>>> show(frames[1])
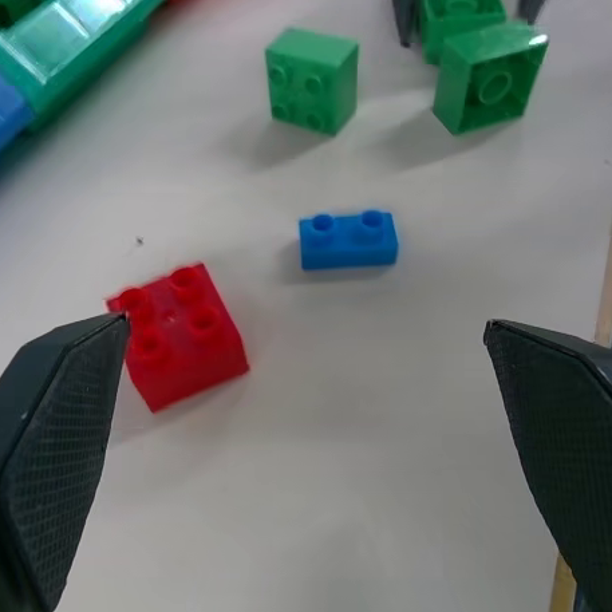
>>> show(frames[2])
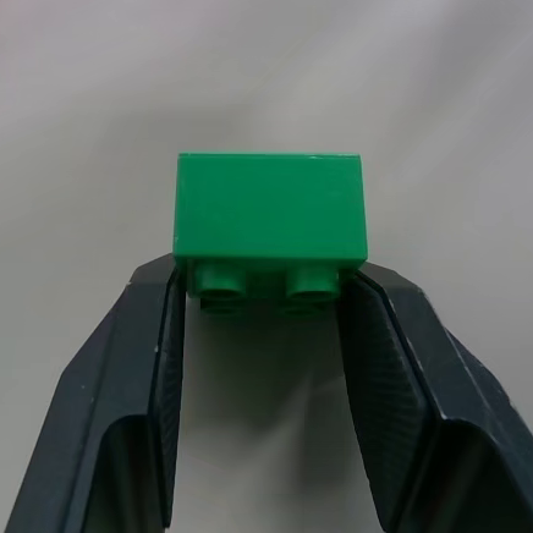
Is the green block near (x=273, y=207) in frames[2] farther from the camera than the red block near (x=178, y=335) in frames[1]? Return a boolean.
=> False
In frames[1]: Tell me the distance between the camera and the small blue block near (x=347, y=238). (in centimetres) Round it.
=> 17
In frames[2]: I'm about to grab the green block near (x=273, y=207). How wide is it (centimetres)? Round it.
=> 3
